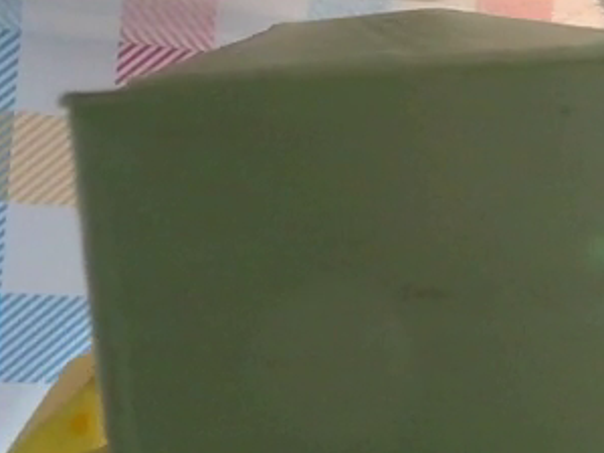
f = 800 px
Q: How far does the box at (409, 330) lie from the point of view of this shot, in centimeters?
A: ~5.4 centimeters
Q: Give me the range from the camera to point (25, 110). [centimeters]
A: ~78.6 centimeters
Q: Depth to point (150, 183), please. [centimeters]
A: ~5.2 centimeters
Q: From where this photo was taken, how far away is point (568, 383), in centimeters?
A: ~5.4 centimeters
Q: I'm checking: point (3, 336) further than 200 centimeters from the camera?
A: no
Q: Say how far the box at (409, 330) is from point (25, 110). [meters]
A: ~0.788 meters
